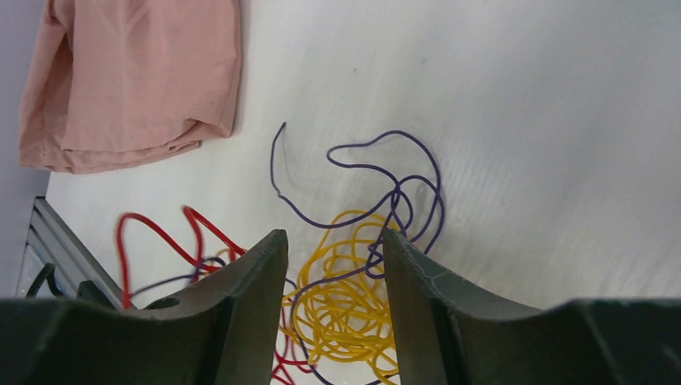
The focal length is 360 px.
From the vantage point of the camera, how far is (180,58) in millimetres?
305

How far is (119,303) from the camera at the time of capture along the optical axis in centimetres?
36.4

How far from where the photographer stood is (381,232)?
0.661 feet

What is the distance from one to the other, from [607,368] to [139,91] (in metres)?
0.393

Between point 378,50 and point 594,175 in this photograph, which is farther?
point 378,50

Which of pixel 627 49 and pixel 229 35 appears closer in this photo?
pixel 627 49

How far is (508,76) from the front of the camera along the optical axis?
0.170 metres

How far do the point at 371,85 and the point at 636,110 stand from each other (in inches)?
4.93

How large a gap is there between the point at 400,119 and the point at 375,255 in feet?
0.253

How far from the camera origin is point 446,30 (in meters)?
0.188

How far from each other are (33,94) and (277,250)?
1.485 ft

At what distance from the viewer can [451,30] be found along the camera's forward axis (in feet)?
0.611

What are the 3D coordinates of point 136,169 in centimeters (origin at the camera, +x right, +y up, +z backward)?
(-20.7, 2.3, -35.7)

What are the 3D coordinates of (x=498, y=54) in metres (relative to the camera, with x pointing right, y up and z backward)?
(0.077, 0.067, -0.173)

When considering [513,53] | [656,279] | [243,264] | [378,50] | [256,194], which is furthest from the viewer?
[256,194]

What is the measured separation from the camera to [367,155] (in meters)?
0.210

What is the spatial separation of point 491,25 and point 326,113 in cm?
10.4

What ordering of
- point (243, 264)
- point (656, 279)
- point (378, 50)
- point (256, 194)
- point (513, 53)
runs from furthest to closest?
point (256, 194)
point (378, 50)
point (513, 53)
point (656, 279)
point (243, 264)

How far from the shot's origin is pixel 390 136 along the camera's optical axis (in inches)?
7.97

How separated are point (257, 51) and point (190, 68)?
69mm

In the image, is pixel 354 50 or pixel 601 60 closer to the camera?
pixel 601 60

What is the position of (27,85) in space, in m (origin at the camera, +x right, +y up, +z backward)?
(-0.356, 0.122, -0.399)

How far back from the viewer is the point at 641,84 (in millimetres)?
143
